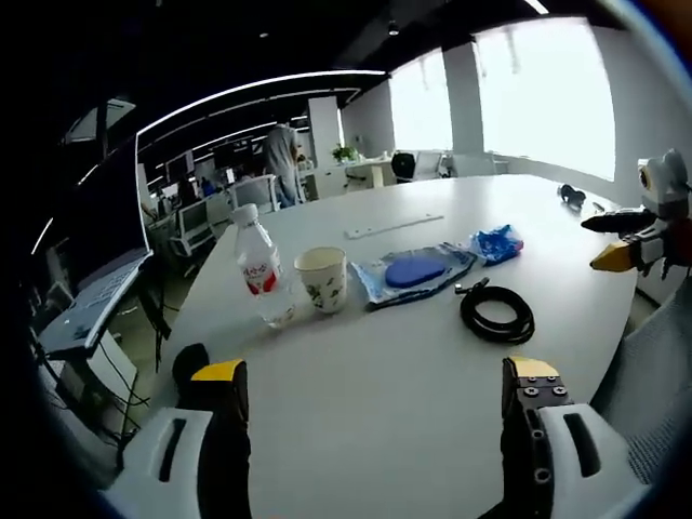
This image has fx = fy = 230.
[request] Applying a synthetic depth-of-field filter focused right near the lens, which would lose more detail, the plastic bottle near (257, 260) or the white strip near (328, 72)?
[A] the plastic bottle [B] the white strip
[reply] B
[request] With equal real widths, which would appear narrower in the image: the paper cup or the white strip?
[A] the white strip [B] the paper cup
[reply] A
